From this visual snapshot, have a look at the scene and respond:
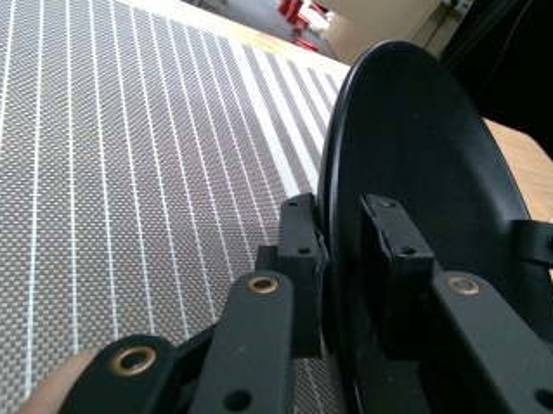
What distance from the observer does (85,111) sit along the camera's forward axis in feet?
0.639

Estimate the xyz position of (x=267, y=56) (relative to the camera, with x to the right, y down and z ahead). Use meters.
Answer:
(-0.007, -0.132, 0.329)

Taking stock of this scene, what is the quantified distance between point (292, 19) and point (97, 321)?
2.337 meters

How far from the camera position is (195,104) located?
0.788ft

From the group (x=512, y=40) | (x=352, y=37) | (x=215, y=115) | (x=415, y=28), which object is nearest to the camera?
(x=215, y=115)

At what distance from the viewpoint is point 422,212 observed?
0.596 ft

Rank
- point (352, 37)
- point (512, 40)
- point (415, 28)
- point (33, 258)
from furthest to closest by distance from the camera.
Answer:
point (352, 37) → point (415, 28) → point (512, 40) → point (33, 258)

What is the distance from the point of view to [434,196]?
0.624 feet

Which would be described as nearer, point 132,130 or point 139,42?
point 132,130

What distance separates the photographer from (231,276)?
0.584 feet

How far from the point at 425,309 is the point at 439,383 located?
0.54 inches

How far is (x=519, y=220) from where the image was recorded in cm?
21.4

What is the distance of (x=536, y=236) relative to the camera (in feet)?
0.679

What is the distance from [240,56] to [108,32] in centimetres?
10.0

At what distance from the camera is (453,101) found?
209mm

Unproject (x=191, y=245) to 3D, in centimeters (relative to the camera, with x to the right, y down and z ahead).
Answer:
(-3.9, 1.8, 17.8)

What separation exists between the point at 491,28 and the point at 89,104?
1.576 meters

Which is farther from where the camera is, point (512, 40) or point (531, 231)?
point (512, 40)

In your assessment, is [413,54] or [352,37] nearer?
[413,54]

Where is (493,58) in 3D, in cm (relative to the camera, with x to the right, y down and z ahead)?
(85.2, -58.7, 140.9)

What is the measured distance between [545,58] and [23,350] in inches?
66.42

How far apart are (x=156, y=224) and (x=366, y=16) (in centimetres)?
181.8

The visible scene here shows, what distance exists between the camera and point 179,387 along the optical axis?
6.0 cm
